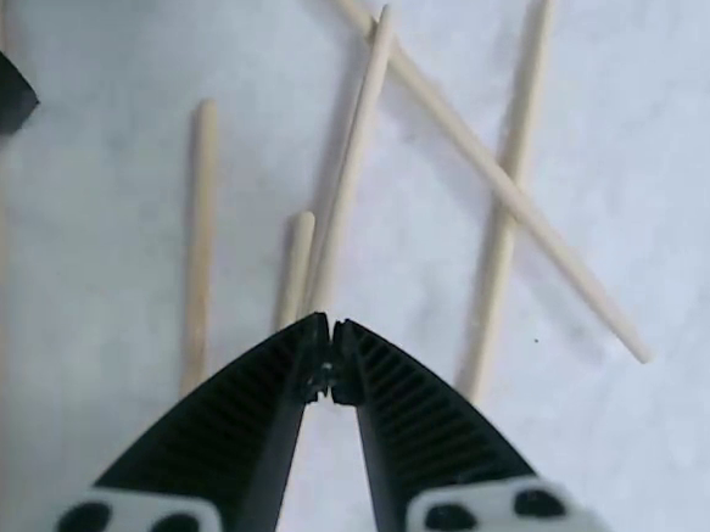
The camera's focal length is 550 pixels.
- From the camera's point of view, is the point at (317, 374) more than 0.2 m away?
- no
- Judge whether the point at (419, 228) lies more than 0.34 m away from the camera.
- no
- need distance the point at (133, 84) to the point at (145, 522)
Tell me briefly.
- Roughly 0.125 m.
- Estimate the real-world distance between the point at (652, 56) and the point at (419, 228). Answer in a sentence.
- That's roughly 0.082 m.
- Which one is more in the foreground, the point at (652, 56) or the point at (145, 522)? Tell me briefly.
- The point at (145, 522), I think.
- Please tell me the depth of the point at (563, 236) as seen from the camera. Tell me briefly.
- Looks like 0.161 m.
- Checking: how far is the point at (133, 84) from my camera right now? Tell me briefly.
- Roughly 0.156 m.
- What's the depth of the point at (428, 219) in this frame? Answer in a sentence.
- I'd estimate 0.159 m.
